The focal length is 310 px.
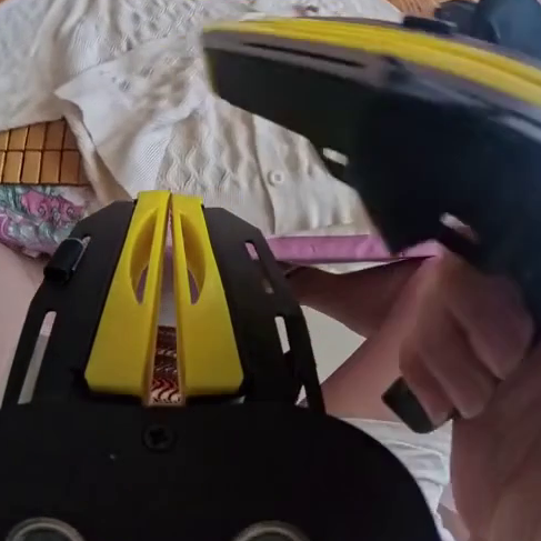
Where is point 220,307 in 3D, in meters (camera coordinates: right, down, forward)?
(-0.013, 0.010, 0.082)

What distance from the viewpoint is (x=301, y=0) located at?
404 mm

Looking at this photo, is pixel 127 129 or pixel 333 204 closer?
pixel 127 129

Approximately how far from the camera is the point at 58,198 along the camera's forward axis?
29.0 centimetres

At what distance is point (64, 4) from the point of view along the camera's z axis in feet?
0.843

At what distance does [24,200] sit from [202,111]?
24.1 centimetres

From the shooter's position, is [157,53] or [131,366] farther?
[157,53]

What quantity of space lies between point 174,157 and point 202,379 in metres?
0.307

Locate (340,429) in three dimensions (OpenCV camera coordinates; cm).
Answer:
(1.6, 3.3, 6.3)

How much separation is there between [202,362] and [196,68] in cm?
36.1

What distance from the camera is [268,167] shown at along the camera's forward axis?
1.176ft

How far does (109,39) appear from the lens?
0.285 m

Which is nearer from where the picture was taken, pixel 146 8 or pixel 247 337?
pixel 247 337

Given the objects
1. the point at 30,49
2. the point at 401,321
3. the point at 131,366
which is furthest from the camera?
the point at 401,321

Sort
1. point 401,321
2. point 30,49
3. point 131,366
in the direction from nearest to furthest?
1. point 131,366
2. point 30,49
3. point 401,321

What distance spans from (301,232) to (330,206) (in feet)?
0.162

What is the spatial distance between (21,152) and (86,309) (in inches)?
13.21

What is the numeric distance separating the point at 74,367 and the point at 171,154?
1.008 feet

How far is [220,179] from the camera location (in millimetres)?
343

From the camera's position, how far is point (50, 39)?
256 mm

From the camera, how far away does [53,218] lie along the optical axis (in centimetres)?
29.8

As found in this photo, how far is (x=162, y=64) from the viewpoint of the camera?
307 millimetres

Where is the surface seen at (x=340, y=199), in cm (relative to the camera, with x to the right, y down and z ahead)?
(9.1, -8.6, 39.7)
